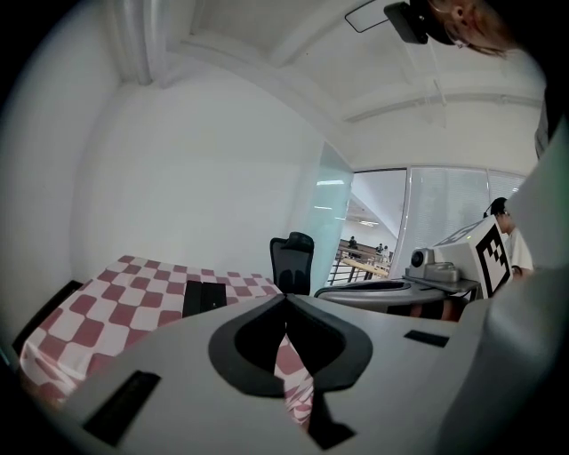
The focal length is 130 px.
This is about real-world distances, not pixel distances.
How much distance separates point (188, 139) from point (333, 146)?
1.919m

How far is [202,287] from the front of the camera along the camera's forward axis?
0.343 m

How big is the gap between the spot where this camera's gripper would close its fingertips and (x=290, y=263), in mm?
1148

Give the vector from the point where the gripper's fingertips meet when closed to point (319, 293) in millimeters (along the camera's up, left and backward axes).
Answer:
(-7, -23, -4)

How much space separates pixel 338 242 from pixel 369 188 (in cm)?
130.3

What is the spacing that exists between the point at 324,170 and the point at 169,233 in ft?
6.325

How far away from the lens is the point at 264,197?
1.393m

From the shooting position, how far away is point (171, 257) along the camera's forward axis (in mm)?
958

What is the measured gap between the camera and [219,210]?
115.3cm

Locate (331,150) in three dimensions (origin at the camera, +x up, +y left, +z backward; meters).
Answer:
(1.143, -0.661, -1.760)

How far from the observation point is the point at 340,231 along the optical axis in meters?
2.162

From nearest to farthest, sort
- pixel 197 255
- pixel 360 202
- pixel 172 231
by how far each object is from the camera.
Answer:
1. pixel 172 231
2. pixel 197 255
3. pixel 360 202

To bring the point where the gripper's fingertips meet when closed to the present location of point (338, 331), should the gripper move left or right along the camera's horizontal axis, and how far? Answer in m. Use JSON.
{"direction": "right", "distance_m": 0.017}

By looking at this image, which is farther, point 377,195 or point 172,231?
point 377,195

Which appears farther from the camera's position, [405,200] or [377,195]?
[377,195]

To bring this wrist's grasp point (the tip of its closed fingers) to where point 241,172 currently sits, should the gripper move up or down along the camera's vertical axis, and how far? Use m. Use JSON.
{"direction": "up", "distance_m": 0.589}

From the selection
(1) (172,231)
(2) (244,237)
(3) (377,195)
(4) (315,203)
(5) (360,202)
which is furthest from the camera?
(5) (360,202)

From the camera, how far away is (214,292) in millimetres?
351

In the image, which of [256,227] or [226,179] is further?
[256,227]

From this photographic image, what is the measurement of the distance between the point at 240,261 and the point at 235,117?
4.827ft

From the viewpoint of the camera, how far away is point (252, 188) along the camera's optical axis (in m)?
1.304

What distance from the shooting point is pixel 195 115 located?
2.782ft

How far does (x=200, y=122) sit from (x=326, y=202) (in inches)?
69.48

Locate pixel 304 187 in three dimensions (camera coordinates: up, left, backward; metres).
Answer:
(0.511, -0.233, -1.654)

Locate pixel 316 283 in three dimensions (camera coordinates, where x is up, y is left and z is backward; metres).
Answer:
(-0.886, -0.480, -2.042)

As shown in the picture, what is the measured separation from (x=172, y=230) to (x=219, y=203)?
0.475m

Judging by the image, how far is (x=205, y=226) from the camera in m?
1.104
